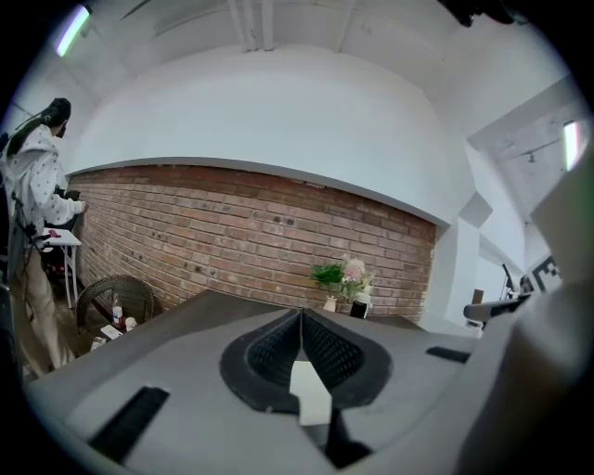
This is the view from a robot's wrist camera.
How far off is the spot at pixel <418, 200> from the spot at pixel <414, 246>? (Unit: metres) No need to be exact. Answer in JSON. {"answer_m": 0.31}
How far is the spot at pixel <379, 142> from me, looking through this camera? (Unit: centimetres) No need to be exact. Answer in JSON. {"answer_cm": 65}
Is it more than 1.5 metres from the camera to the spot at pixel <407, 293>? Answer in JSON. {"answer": false}
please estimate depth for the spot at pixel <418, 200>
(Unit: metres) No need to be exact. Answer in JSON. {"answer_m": 0.65}
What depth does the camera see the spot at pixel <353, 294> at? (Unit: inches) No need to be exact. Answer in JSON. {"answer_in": 21}
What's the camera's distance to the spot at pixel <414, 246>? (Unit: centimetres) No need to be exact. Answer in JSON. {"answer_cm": 78}
